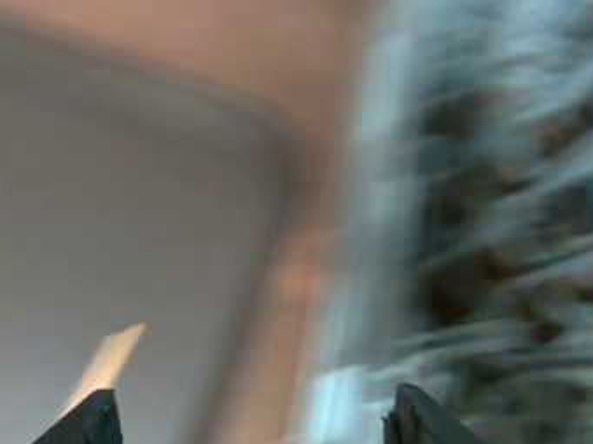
What distance is pixel (291, 207) from the camera at in inches? Answer in a sentence. Answer: Pixel (291, 207) sits about 13.1in away.
How far into the scene is the rack at (530, 266), counting from the camera in inches? Tell me briefly. Answer: Close to 13.0in.
Is distance camera to pixel (139, 240) smaller than 20in? Answer: Yep
Distance, the rack at (530, 266) to pixel (46, 306) in inches? Tell me briefly. Answer: roughly 10.6in
What is the distance between the camera and pixel (544, 327) in inches? Tell me briefly. Answer: 12.7in, roughly.
What's the length of the vector from pixel (224, 373) to pixel (51, 126) in inches? Answer in a sentence. Answer: I'd say 6.9in.
What distance is pixel (172, 378) from the camera at in inches? Answer in a sentence. Answer: I'd say 11.7in.
What depth would a depth sensor at the camera report for pixel (51, 126) in inches? Answer in a sentence. Answer: It's 12.8in away.
